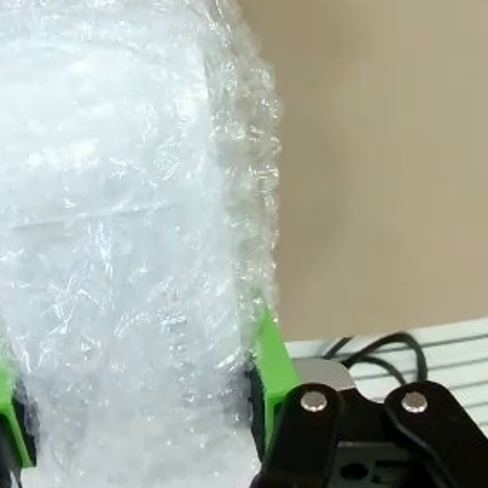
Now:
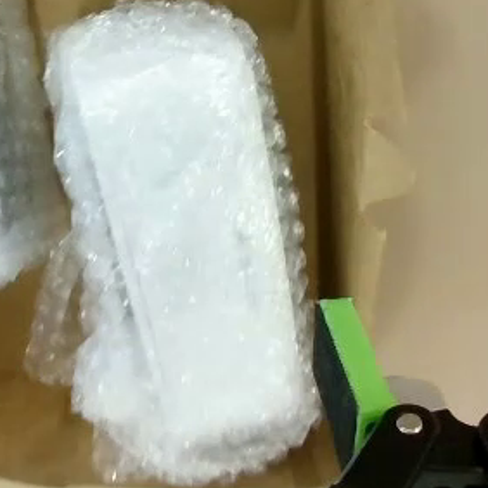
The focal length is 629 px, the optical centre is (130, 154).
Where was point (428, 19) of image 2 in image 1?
out of view
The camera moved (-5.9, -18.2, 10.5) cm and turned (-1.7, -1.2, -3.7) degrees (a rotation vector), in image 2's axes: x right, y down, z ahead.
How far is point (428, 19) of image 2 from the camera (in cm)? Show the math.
In image 1: out of view, so can't triangulate
Depth ≈ 21.5 cm
